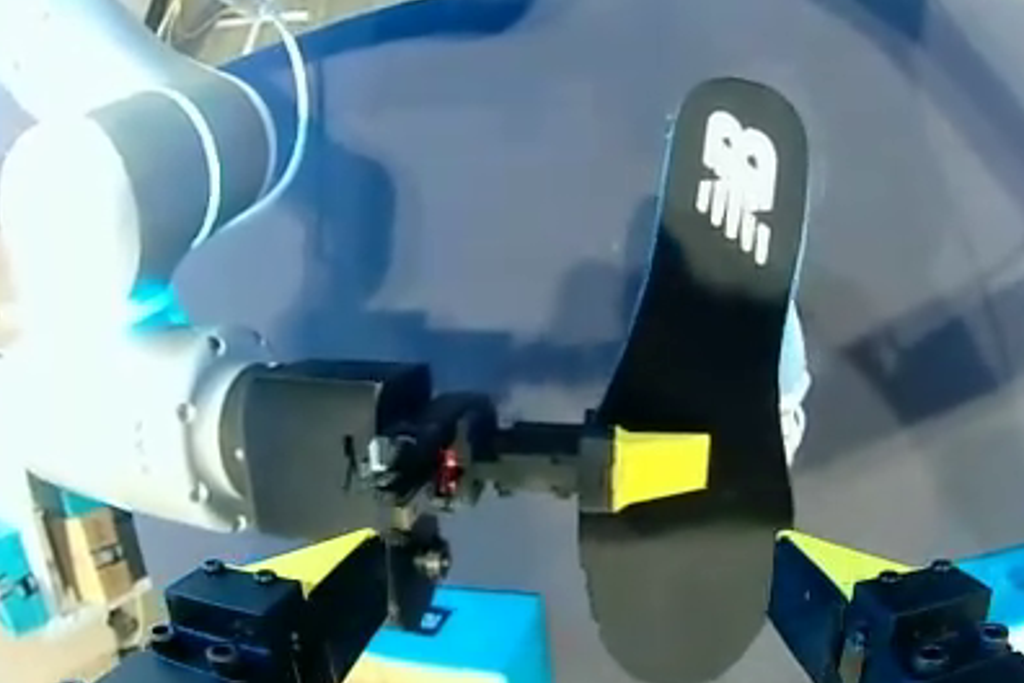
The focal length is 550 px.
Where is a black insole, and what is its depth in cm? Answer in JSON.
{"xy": [676, 567], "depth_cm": 20.3}
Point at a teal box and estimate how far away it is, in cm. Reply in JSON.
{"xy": [492, 632], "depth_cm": 44.3}
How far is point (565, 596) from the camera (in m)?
0.512
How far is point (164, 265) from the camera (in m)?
0.220
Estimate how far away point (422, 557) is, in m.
0.207
